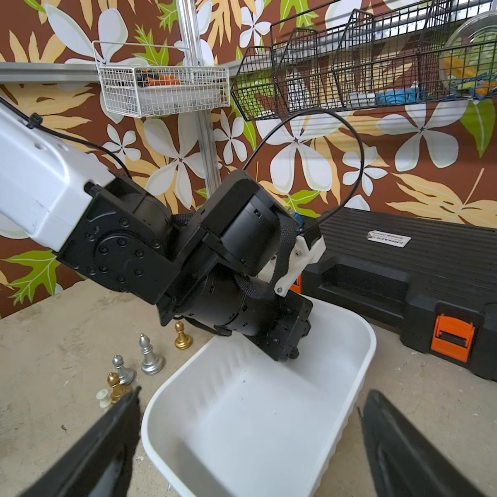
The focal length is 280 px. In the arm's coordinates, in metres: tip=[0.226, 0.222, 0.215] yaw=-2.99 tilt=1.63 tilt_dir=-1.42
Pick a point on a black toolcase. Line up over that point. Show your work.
Black toolcase: at (454, 285)
Where the gripper would land: below the picture
Offset right in the picture ≈ 0.242 m
Offset up in the picture ≈ 0.239 m
Picture right, in the arm's axes = (cos(yaw), sin(yaw)) = (cos(-2.99), sin(-2.99)) = (-0.989, -0.151)
Picture up, in the arm's axes = (-sin(yaw), cos(yaw)) = (0.151, -0.989)
Move = offset right × picture right + offset up × picture up = 0.242 × (-0.989, -0.151) + 0.239 × (0.151, -0.989) = (-0.203, -0.273) m
Goal = tip + move = (0.226, 0.222) + (-0.203, -0.273) = (0.023, -0.051) m
Distance to move = √((-0.203)² + (-0.273)²) = 0.340 m
Already lined up (within 0.02 m)? 0.340 ≥ 0.02, so no
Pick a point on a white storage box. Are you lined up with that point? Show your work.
White storage box: at (247, 418)
Where the gripper would land: below the picture
Offset right in the picture ≈ -0.028 m
Offset up in the picture ≈ 0.149 m
Picture right, in the arm's axes = (cos(yaw), sin(yaw)) = (cos(-2.99), sin(-2.99)) = (-0.989, -0.151)
Picture up, in the arm's axes = (-sin(yaw), cos(yaw)) = (0.151, -0.989)
Move = offset right × picture right + offset up × picture up = -0.028 × (-0.989, -0.151) + 0.149 × (0.151, -0.989) = (0.050, -0.143) m
Goal = tip + move = (0.226, 0.222) + (0.050, -0.143) = (0.276, 0.079) m
Distance to move = √(0.050² + (-0.143)²) = 0.151 m
Lined up (within 0.02 m)? 0.151 ≥ 0.02, so no
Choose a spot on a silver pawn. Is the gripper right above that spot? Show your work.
Silver pawn: at (125, 373)
Where the gripper would land: below the picture
Offset right in the picture ≈ -0.192 m
Offset up in the picture ≈ 0.213 m
Picture right, in the arm's axes = (cos(yaw), sin(yaw)) = (cos(-2.99), sin(-2.99)) = (-0.989, -0.151)
Picture up, in the arm's axes = (-sin(yaw), cos(yaw)) = (0.151, -0.989)
Move = offset right × picture right + offset up × picture up = -0.192 × (-0.989, -0.151) + 0.213 × (0.151, -0.989) = (0.222, -0.182) m
Goal = tip + move = (0.226, 0.222) + (0.222, -0.182) = (0.448, 0.040) m
Distance to move = √(0.222² + (-0.182)²) = 0.287 m
Lined up (within 0.02 m)? 0.287 ≥ 0.02, so no
